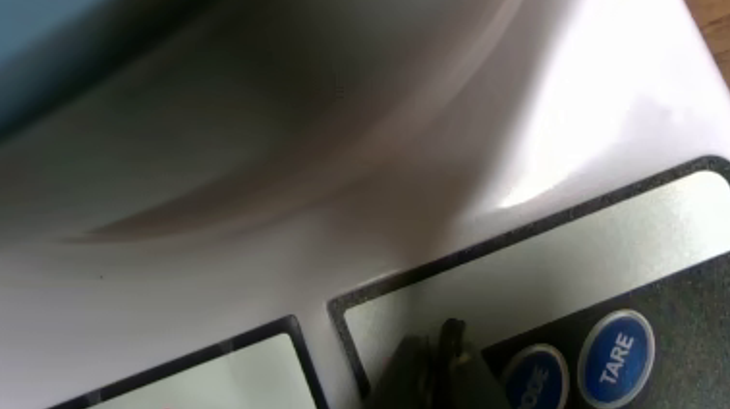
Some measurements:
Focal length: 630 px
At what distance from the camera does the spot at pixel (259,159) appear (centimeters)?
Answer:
Close to 10.3 cm.
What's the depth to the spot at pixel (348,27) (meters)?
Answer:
0.097 m from the camera.
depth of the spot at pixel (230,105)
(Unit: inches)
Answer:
The camera is 3.9 in from the spot at pixel (230,105).
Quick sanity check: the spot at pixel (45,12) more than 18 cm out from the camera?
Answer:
Nope.
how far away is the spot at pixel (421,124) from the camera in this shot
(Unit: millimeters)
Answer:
101 mm from the camera.
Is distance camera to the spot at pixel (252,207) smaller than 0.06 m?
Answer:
Nope.
